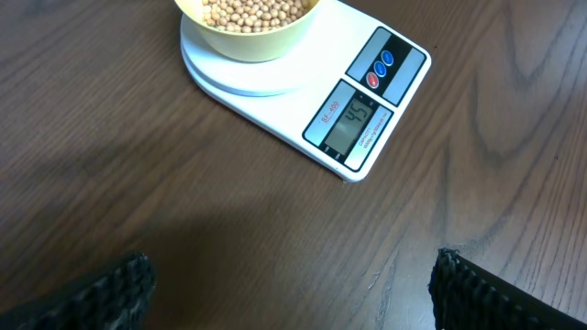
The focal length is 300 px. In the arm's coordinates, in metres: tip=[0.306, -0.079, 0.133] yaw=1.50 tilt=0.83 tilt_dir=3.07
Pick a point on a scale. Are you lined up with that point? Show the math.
Scale: at (326, 95)
Where the gripper would land, going straight down: (294, 277)
Gap right in the image ≈ 0.028 m
Gap up in the image ≈ 0.145 m
Image right, in the arm's axes = (cos(yaw), sin(yaw)) = (cos(1.50), sin(1.50)) = (0.071, 0.997)
Image up, in the arm's axes = (-sin(yaw), cos(yaw)) = (-0.997, 0.071)
Move = gap right × image right + gap up × image up = 0.028 × (0.071, 0.997) + 0.145 × (-0.997, 0.071) = (-0.143, 0.038) m
New position = tip + move = (0.306, -0.079) + (-0.143, 0.038) = (0.163, -0.041) m
Distance to move = √((-0.143)² + 0.038²) = 0.148 m
Lined up (within 0.02 m)? 0.148 ≥ 0.02, so no
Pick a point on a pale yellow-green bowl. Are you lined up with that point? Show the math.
Pale yellow-green bowl: at (249, 47)
Where the gripper would land, going straight down: (294, 277)
Gap right in the image ≈ -0.032 m
Gap up in the image ≈ 0.156 m
Image right, in the arm's axes = (cos(yaw), sin(yaw)) = (cos(1.50), sin(1.50)) = (0.071, 0.997)
Image up, in the arm's axes = (-sin(yaw), cos(yaw)) = (-0.997, 0.071)
Move = gap right × image right + gap up × image up = -0.032 × (0.071, 0.997) + 0.156 × (-0.997, 0.071) = (-0.158, -0.021) m
New position = tip + move = (0.306, -0.079) + (-0.158, -0.021) = (0.148, -0.100) m
Distance to move = √((-0.158)² + (-0.021)²) = 0.159 m
Lined up (within 0.02 m)? 0.159 ≥ 0.02, so no
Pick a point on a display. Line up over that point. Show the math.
Display: at (343, 136)
Where the gripper would land, going straight down: (294, 277)
Gap right in the image ≈ 0.040 m
Gap up in the image ≈ 0.110 m
Image right, in the arm's axes = (cos(yaw), sin(yaw)) = (cos(1.50), sin(1.50)) = (0.071, 0.997)
Image up, in the arm's axes = (-sin(yaw), cos(yaw)) = (-0.997, 0.071)
Move = gap right × image right + gap up × image up = 0.040 × (0.071, 0.997) + 0.110 × (-0.997, 0.071) = (-0.107, 0.048) m
New position = tip + move = (0.306, -0.079) + (-0.107, 0.048) = (0.199, -0.031) m
Distance to move = √((-0.107)² + 0.048²) = 0.117 m
Lined up to begin with (within 0.02 m)? 0.117 ≥ 0.02, so no
